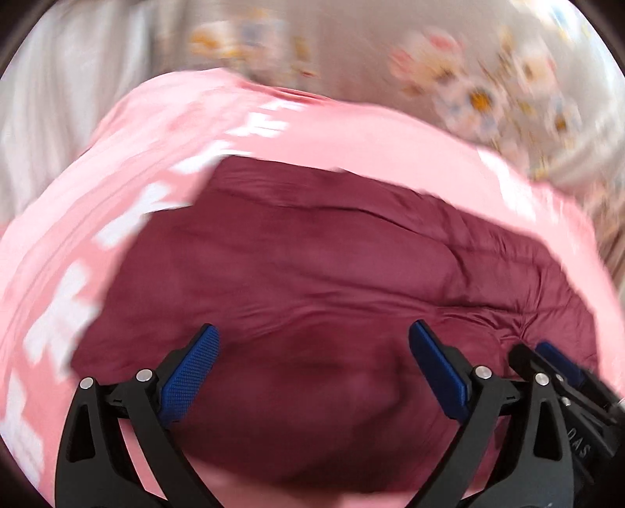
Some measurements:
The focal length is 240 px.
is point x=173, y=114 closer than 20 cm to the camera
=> no
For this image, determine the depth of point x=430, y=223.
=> 18.1 cm
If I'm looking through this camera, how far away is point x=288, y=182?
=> 20.7 cm
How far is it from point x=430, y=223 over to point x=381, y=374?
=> 12.6 cm
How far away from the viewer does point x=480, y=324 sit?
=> 14.6 cm
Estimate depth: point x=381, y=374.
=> 12.1 cm
